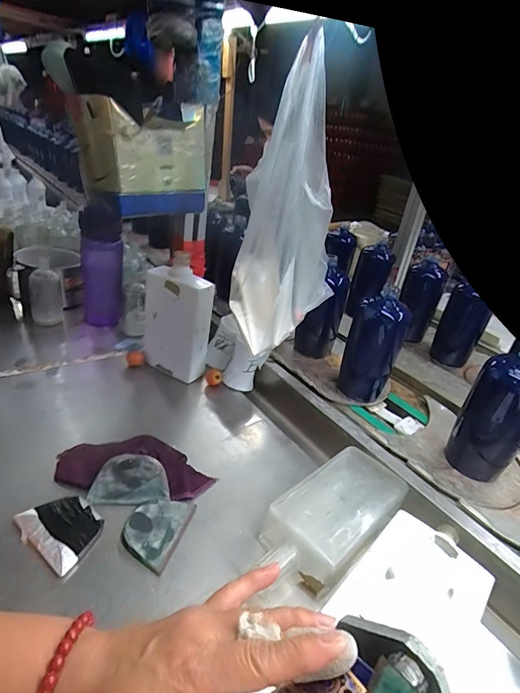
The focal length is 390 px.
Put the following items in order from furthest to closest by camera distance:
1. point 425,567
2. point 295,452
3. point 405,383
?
point 405,383
point 295,452
point 425,567

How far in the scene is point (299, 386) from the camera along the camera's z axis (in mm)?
648

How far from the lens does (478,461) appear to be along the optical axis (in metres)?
0.54

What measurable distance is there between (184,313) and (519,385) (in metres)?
0.47

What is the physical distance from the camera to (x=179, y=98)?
0.55 m

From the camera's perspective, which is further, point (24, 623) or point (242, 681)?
point (24, 623)

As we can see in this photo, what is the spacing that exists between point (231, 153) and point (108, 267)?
1451 mm

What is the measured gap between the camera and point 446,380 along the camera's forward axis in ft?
2.43

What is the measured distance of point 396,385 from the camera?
721 mm

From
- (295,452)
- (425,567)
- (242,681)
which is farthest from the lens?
(295,452)

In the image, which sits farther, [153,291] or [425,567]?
[153,291]

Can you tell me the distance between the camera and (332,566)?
0.37 metres

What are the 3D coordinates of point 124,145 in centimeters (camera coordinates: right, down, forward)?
(-17.2, -25.6, 49.9)

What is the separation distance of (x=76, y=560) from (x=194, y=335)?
34.3 cm

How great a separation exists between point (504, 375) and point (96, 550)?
50.7 cm

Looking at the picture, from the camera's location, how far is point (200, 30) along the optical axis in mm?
523

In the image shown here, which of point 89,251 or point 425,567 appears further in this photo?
point 89,251

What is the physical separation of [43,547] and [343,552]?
11.39 inches

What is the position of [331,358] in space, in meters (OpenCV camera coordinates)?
(0.140, 0.024, 0.767)

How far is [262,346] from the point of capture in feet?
1.63

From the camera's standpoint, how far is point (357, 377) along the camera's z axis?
0.66 m

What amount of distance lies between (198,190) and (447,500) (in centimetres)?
53.6

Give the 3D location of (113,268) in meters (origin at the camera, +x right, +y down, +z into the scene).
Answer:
(-0.292, -0.155, 0.779)
